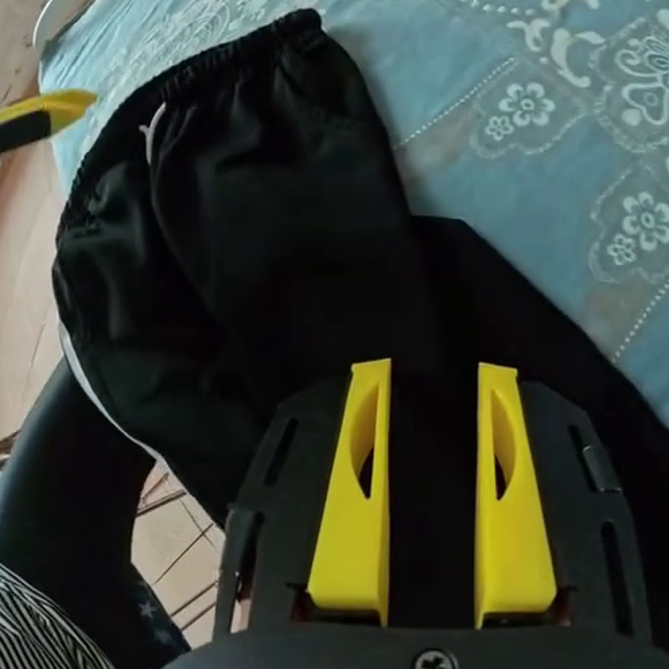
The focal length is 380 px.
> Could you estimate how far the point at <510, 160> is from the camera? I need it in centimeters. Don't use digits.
twenty-one centimetres
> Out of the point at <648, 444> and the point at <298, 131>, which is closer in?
the point at <648, 444>
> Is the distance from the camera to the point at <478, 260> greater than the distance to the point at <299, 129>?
no
